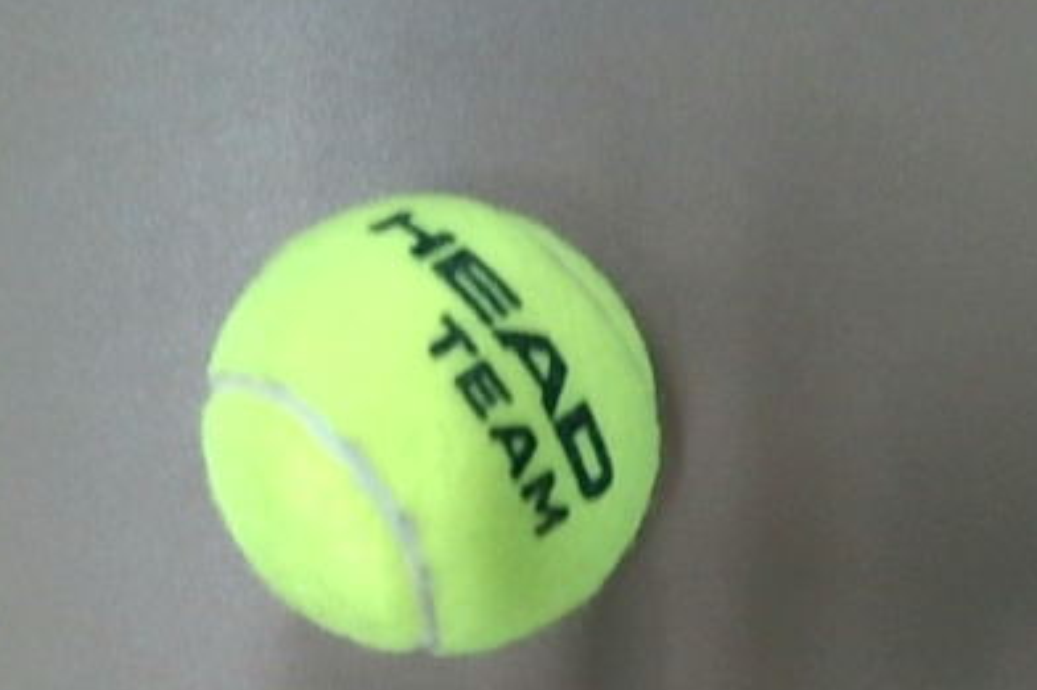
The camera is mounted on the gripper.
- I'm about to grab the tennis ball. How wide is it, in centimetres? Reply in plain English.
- Just about 6.2 cm.
